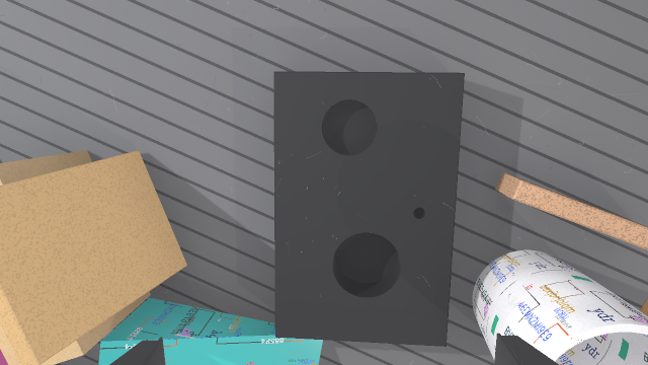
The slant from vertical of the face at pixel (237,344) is 65 degrees.
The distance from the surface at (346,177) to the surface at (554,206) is 0.097 meters.
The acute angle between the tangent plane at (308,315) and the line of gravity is 90 degrees.
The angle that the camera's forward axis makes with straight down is 11 degrees.
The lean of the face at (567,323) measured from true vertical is 0 degrees.
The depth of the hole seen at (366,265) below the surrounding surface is 0.019 meters.
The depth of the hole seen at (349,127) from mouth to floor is 0.007 meters.
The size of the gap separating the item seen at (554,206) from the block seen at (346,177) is 0.025 meters.
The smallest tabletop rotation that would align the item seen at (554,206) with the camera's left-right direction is 20 degrees.
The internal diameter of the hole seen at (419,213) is 0.006 meters.
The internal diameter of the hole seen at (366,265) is 0.034 meters.
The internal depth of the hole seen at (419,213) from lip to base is 0.007 meters.
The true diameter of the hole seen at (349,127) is 0.027 meters.
